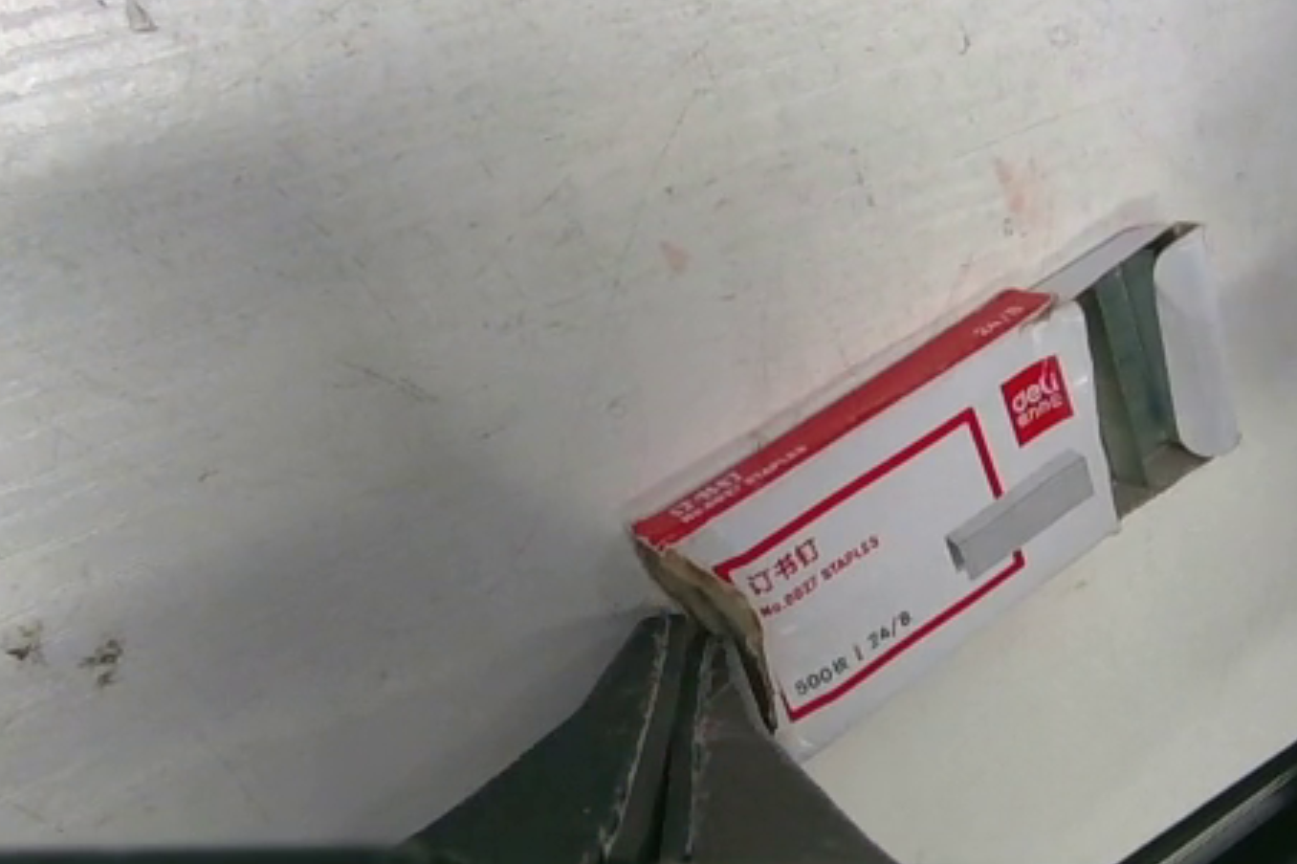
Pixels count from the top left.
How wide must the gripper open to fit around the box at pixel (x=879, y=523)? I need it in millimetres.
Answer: 41 mm
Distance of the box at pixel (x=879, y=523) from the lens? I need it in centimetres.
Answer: 14.9 cm
